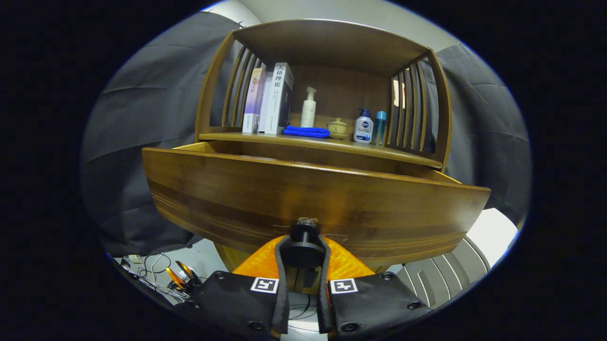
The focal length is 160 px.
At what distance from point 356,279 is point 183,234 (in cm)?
106.1

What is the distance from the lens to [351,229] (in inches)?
5.39

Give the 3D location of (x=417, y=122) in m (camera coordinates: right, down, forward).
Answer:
(0.317, -0.179, 0.339)

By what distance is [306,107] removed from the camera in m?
0.454

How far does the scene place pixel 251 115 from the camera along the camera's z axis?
1.231ft

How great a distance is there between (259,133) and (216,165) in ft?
0.917

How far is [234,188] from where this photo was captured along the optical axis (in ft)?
0.452

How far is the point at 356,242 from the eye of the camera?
5.57 inches

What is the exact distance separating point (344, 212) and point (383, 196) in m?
0.039

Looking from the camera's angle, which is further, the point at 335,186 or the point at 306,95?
the point at 306,95

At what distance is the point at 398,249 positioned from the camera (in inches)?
5.54

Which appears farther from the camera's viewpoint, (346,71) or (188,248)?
(188,248)

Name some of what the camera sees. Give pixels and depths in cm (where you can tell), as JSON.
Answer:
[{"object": "cabinet", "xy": [327, 85], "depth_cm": 51.0}, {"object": "drawer knob", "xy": [303, 233]}]

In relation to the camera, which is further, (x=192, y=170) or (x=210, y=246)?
(x=210, y=246)

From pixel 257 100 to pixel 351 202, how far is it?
0.410 m

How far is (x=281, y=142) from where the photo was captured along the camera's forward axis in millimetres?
259

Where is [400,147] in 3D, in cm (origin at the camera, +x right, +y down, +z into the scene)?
(30.4, -11.0, 43.3)

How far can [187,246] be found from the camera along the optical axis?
689 mm
